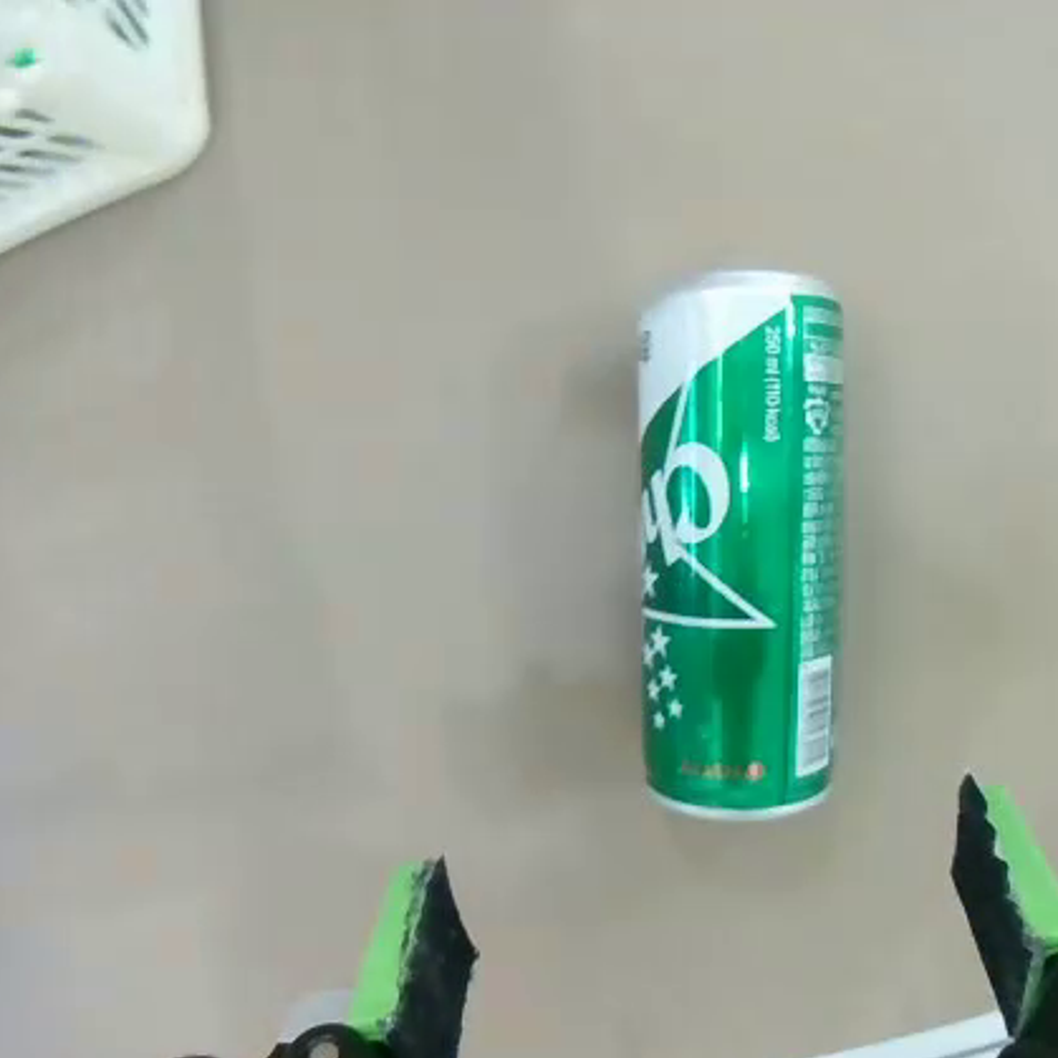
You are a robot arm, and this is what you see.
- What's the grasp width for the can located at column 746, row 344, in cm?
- Somewhere near 4.8 centimetres.
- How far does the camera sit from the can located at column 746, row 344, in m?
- I'd say 0.205 metres.
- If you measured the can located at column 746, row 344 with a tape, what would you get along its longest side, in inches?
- Roughly 5.2 inches.
